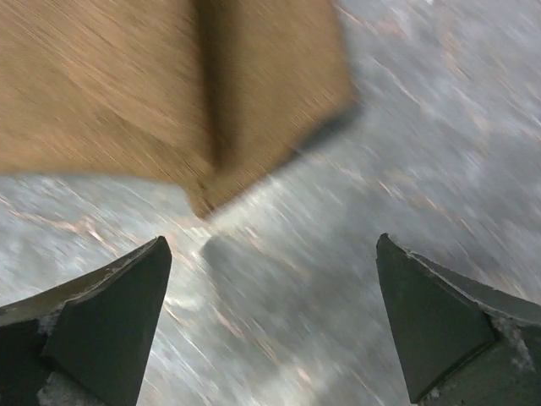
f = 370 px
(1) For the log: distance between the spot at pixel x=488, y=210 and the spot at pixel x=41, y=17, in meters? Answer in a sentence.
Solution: The estimated distance from the spot at pixel x=41, y=17 to the spot at pixel x=488, y=210 is 0.199 m.
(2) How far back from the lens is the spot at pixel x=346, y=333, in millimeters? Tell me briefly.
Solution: The spot at pixel x=346, y=333 sits 155 mm from the camera.
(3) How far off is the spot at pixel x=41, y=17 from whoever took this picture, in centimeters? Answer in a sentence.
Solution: Relative to the camera, the spot at pixel x=41, y=17 sits at a depth of 15.0 cm.
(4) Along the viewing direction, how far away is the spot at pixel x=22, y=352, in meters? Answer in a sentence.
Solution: Relative to the camera, the spot at pixel x=22, y=352 sits at a depth of 0.064 m.
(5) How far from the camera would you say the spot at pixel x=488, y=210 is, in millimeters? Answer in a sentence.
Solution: The distance from the camera to the spot at pixel x=488, y=210 is 147 mm.
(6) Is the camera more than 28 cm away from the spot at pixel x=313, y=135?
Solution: No
